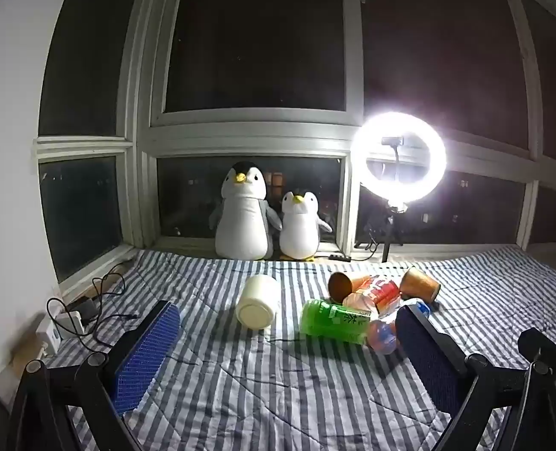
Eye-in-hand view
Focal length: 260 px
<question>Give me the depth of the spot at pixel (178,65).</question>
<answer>about 0.735 m</answer>
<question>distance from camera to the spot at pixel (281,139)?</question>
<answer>about 0.769 m</answer>
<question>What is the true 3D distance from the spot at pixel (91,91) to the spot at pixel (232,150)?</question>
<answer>about 0.507 m</answer>
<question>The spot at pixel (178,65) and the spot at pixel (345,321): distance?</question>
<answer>about 0.904 m</answer>
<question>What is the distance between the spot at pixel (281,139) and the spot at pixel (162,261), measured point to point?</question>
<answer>about 0.509 m</answer>
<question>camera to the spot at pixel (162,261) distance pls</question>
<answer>about 0.722 m</answer>
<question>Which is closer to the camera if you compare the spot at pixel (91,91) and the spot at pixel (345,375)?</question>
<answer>the spot at pixel (345,375)</answer>
